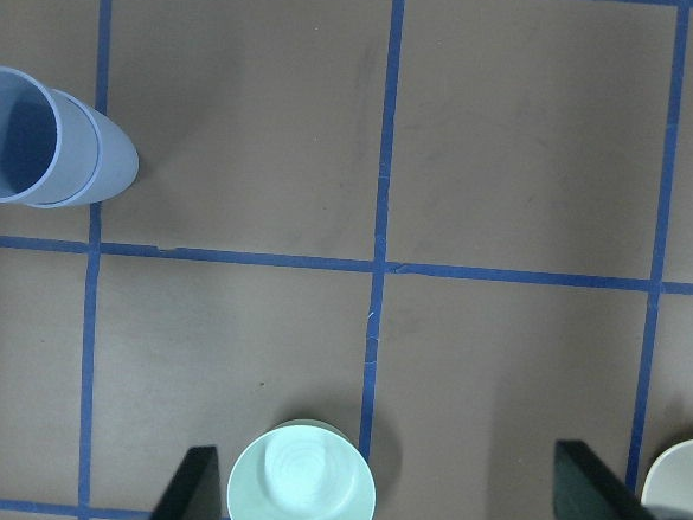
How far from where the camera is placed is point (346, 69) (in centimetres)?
45.9

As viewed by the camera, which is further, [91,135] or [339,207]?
[339,207]

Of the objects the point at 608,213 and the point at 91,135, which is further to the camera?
the point at 608,213

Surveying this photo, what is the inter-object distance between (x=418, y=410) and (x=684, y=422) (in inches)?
9.20

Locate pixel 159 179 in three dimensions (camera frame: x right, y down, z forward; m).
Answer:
(-0.160, -0.069, 0.469)

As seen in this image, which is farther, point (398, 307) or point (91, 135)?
point (398, 307)

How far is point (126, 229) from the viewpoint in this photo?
0.472m

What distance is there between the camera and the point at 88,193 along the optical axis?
37.7cm

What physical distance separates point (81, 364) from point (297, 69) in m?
0.318

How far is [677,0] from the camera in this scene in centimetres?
45.3

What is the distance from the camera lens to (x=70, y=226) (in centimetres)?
47.3

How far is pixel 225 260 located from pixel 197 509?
36.1 centimetres

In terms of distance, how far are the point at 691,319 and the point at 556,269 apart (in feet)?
0.412

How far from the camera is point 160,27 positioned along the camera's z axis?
0.457 meters

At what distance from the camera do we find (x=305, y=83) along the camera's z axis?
46.1 cm

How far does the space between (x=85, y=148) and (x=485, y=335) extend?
1.126ft

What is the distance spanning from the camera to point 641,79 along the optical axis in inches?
18.05

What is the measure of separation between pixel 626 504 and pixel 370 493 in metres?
0.365

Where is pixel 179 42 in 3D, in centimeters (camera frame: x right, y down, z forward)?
(-14.0, -18.3, 45.8)

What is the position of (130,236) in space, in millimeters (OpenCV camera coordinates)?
(-186, -20, 473)

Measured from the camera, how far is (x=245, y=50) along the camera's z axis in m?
0.458
